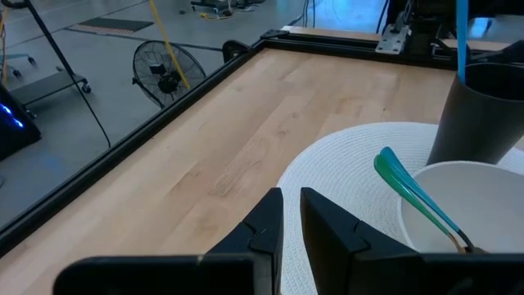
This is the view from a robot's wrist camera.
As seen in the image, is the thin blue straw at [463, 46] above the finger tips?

yes

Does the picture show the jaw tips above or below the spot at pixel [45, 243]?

above

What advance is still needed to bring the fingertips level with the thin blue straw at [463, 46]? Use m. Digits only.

0.183

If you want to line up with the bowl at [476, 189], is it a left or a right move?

right

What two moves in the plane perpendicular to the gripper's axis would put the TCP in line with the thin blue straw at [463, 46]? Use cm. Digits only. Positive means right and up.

[18.6, 6.4]

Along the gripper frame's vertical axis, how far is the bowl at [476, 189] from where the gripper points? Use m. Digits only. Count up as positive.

-0.066

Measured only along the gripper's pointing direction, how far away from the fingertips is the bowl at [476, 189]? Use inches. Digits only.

5.0

